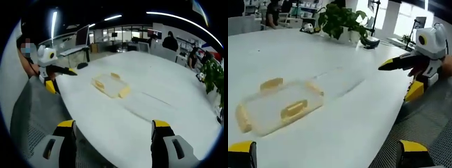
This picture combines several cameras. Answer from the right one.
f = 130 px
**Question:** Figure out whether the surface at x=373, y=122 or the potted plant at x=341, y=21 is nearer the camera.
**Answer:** The surface at x=373, y=122.

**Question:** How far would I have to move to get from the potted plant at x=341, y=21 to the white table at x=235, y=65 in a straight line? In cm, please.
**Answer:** About 68.8 cm.

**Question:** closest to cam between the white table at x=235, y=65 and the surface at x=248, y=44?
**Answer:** The white table at x=235, y=65.

